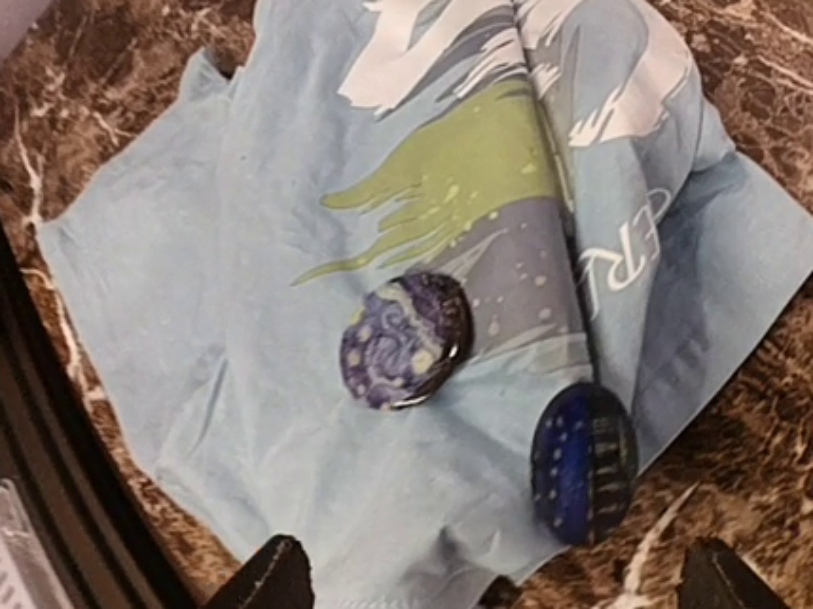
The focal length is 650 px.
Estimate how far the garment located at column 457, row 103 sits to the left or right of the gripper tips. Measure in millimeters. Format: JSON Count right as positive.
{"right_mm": -14}
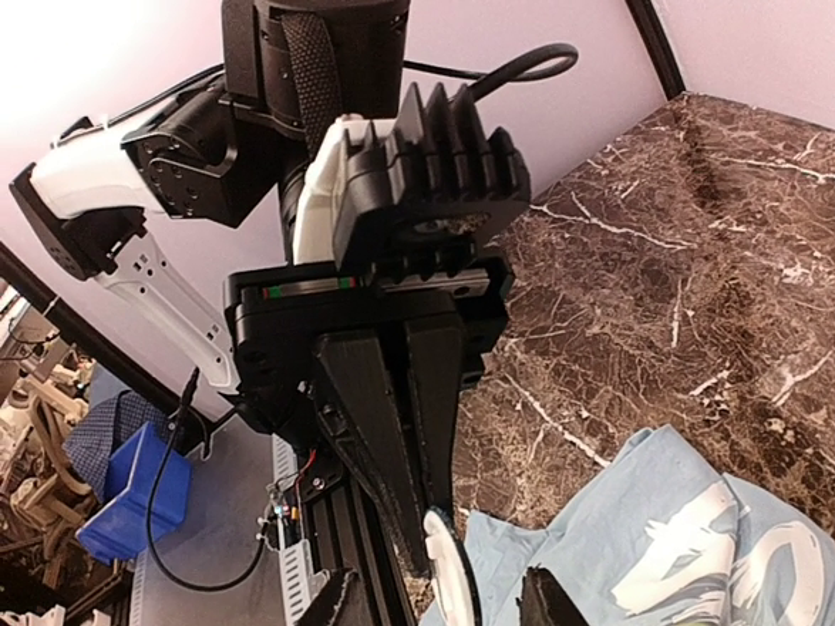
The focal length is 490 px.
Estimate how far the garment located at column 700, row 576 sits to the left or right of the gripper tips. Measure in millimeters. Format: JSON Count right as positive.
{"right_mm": 142}
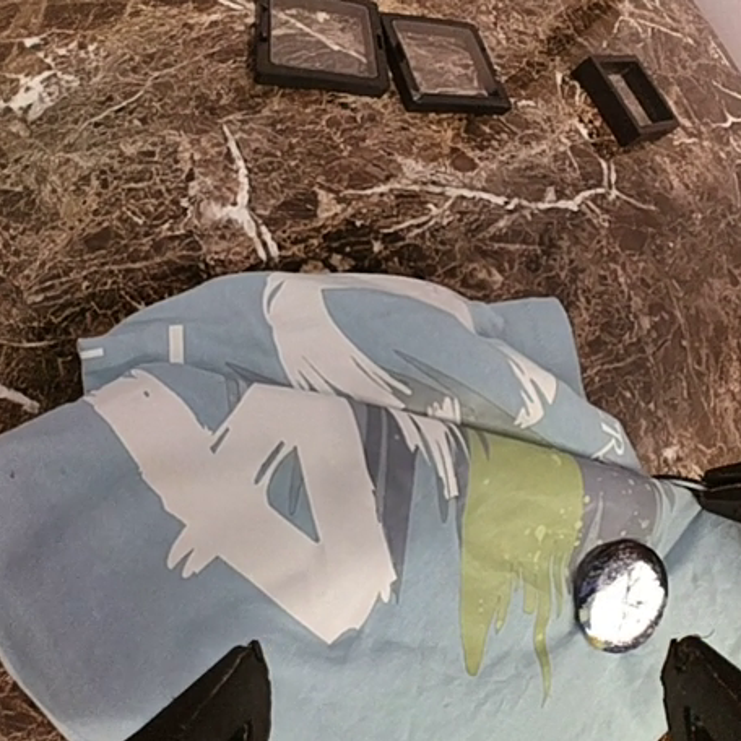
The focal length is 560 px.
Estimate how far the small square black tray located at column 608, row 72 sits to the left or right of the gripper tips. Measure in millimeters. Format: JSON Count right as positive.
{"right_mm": 123}
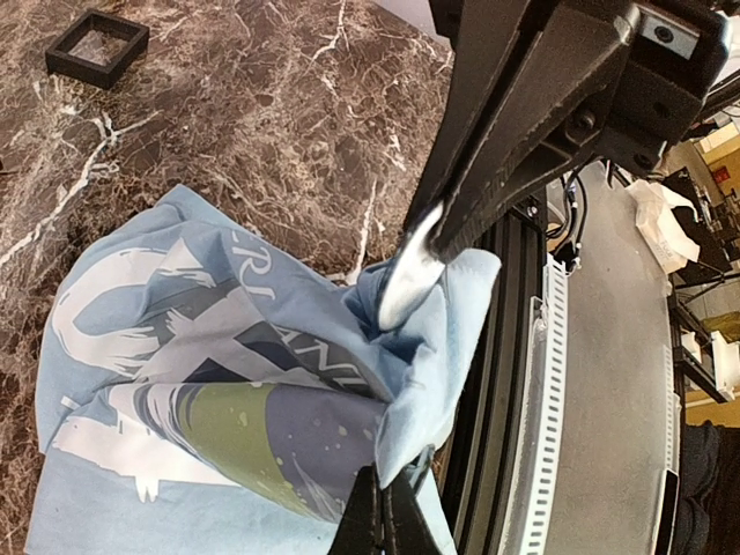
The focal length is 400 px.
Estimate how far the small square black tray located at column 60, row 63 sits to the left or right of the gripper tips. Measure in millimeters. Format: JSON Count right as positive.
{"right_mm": -244}
